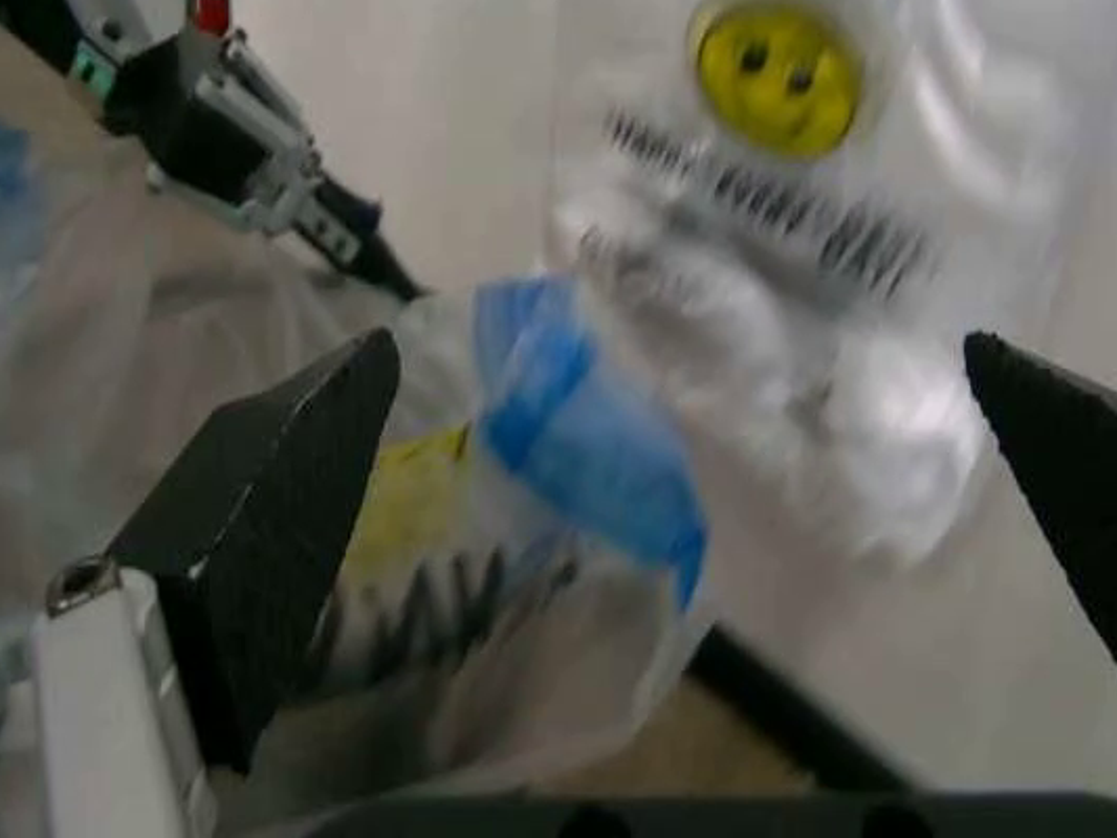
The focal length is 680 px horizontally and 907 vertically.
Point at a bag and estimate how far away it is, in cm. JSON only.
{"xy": [839, 42], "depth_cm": 38.4}
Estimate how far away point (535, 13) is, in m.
0.567
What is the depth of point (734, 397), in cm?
43.8
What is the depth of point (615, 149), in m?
0.487
